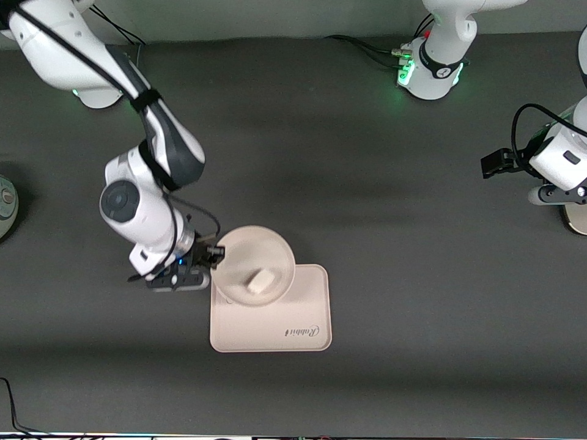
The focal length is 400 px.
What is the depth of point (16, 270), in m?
1.096
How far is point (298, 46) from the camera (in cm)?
131.3
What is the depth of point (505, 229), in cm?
107.0
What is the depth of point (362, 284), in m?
1.038
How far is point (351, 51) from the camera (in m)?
1.304
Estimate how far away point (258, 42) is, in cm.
132.4
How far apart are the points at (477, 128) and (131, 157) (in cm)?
102.2
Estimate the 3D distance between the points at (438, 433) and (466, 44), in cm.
95.9
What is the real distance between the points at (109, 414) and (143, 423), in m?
0.086
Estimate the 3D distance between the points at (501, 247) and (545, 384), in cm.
33.7
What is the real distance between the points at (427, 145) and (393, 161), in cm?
11.7
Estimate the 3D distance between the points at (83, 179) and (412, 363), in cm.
103.1
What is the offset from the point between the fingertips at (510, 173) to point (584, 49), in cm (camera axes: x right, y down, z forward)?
-6.2, -12.5, -23.9
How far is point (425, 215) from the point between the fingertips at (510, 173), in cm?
37.1
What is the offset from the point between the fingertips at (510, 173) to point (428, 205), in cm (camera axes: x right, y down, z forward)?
1.5, 4.4, 37.5
